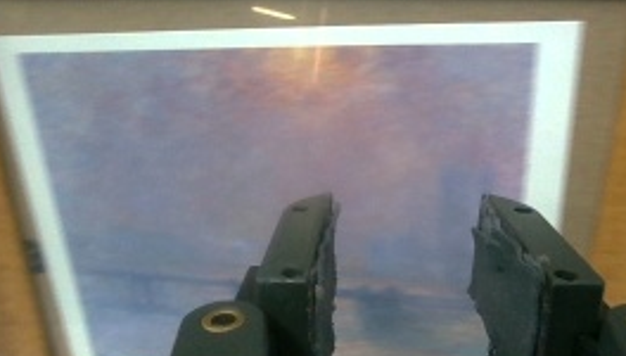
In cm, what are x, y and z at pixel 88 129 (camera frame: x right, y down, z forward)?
(-7.0, -1.5, 17.0)

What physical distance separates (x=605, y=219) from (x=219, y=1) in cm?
12.0

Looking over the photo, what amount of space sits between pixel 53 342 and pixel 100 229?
2.16 inches

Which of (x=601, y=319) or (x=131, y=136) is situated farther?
(x=131, y=136)

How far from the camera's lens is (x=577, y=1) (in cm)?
12.3

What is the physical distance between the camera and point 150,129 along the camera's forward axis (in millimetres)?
165

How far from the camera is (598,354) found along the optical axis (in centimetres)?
6.4

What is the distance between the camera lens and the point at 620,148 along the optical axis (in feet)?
0.417

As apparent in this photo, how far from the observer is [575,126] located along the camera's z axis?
0.130m

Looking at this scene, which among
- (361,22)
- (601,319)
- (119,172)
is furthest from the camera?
(119,172)

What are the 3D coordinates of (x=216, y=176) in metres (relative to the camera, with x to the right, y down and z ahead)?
(-0.029, 0.000, 0.164)

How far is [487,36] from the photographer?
13.1cm

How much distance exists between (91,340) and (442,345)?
13.0cm

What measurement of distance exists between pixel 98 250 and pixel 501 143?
13.8cm

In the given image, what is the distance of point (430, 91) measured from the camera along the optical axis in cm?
13.9

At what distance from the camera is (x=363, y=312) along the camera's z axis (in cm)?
16.3

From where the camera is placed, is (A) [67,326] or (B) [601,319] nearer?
(B) [601,319]

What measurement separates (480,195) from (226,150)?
76 millimetres

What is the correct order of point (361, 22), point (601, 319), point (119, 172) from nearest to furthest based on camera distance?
point (601, 319) < point (361, 22) < point (119, 172)

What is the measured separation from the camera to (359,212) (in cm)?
15.4

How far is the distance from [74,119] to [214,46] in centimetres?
5.4

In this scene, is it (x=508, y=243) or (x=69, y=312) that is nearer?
(x=508, y=243)

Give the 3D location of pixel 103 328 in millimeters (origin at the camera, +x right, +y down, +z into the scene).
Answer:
(-77, 56, 193)
